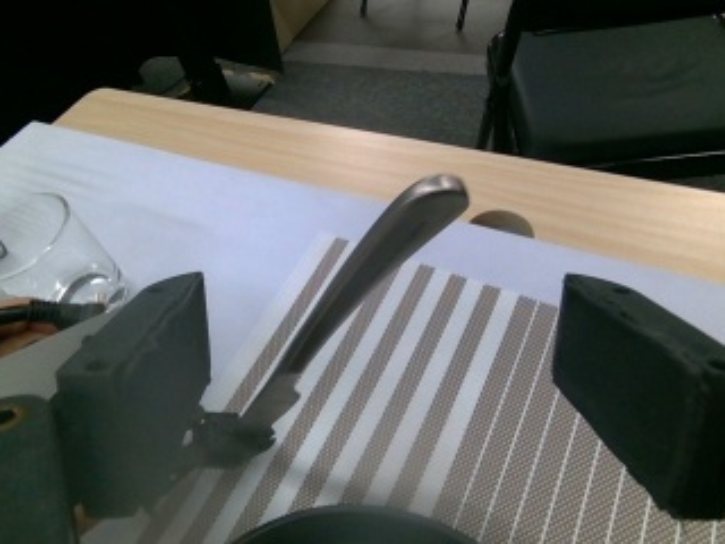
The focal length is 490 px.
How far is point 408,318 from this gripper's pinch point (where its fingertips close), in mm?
207

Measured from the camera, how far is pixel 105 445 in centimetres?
6.5

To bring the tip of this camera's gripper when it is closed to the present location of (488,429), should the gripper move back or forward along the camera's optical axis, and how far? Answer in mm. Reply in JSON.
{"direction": "forward", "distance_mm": 156}

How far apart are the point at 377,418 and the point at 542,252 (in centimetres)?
15.3

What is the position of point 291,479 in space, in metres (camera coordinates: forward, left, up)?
(0.269, 0.039, -0.114)

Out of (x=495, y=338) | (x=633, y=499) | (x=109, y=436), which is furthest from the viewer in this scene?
(x=495, y=338)

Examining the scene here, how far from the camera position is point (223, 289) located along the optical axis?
0.36 metres

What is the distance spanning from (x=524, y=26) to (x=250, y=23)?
3.410ft

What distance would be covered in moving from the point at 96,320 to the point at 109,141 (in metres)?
0.40

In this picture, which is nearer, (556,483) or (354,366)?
(556,483)

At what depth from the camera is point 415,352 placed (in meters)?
0.30

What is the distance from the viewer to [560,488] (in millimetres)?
246

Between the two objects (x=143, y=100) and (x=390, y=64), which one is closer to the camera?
(x=143, y=100)

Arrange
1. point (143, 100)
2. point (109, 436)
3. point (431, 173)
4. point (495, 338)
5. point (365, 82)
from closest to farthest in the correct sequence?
point (109, 436)
point (495, 338)
point (431, 173)
point (143, 100)
point (365, 82)

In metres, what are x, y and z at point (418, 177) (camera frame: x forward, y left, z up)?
(0.419, -0.046, 0.079)

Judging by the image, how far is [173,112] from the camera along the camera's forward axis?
21.57 inches

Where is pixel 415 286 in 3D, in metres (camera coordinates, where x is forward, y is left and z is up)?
(0.330, -0.035, -0.010)

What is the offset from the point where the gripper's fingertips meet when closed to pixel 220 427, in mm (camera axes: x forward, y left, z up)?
(137, 76, -74)

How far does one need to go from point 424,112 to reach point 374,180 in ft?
3.76

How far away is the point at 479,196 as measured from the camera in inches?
15.55

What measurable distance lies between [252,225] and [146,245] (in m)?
0.09

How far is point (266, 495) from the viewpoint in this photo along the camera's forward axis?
26.6 cm

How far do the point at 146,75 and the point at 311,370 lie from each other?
1750mm

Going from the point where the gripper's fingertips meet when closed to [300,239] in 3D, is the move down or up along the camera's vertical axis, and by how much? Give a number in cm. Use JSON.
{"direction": "up", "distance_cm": 3.1}

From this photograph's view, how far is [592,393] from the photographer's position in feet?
0.29

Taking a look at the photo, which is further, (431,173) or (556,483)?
(431,173)

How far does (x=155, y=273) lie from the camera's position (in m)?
0.38
